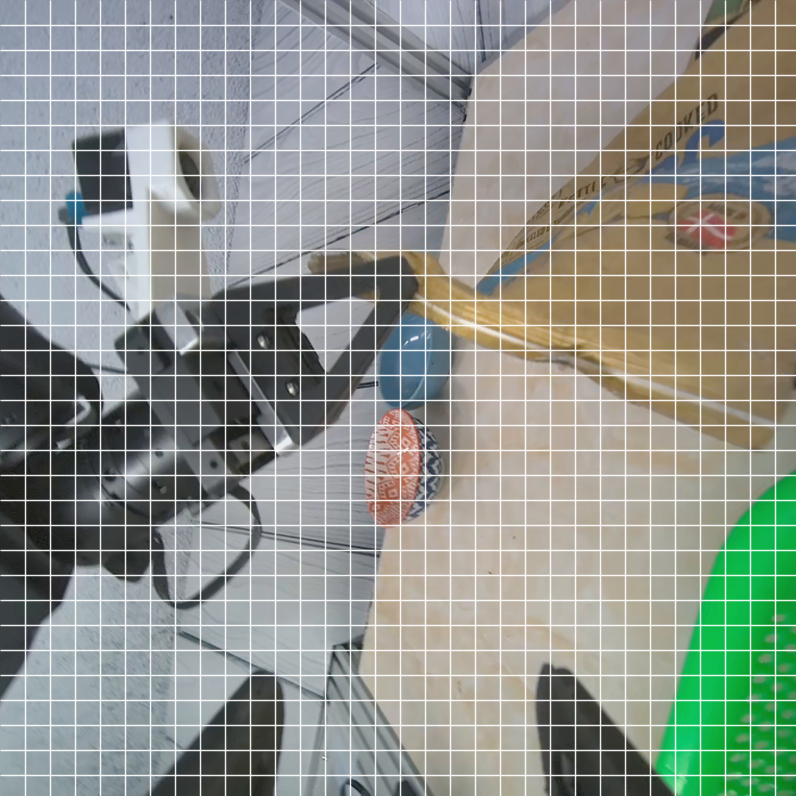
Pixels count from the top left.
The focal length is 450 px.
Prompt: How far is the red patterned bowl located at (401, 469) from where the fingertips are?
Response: Approximately 37.7 cm

